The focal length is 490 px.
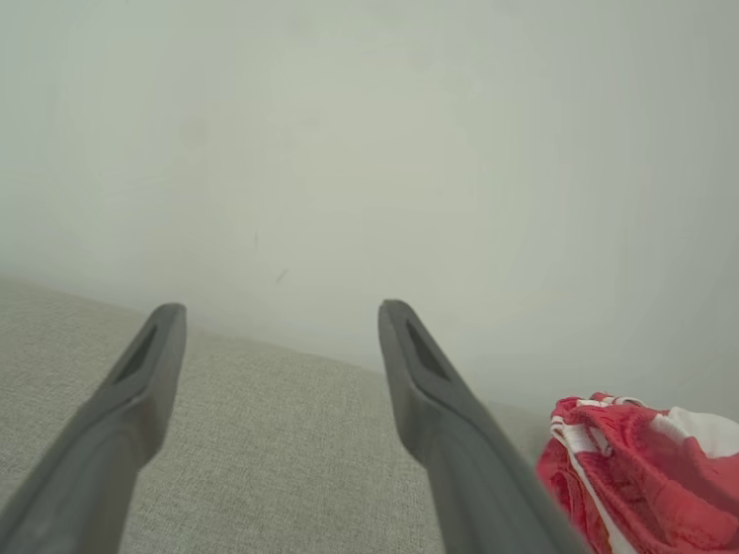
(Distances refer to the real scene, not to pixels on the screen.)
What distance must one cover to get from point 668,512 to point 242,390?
233 millimetres

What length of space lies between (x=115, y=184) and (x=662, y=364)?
0.602 m

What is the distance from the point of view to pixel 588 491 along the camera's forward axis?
0.861ft

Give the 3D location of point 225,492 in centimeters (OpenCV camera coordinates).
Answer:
(-7.2, 10.8, 22.9)

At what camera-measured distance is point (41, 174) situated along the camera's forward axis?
497 mm

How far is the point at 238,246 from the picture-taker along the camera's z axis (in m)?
0.512

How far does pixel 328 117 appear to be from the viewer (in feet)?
1.527

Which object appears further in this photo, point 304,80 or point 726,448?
point 304,80

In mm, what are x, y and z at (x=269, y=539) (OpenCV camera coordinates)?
(-46, 122, 212)

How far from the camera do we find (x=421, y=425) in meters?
0.085

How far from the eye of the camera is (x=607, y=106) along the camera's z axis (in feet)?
1.477

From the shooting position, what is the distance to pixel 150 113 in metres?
0.471

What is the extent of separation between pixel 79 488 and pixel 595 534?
0.873 ft

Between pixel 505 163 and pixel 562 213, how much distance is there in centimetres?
7.3

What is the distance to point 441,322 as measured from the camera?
1.729 feet

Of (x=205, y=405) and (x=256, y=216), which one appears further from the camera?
(x=256, y=216)

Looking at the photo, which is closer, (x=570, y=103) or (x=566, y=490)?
(x=566, y=490)

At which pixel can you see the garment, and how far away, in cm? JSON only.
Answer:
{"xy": [703, 514], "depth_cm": 20.8}
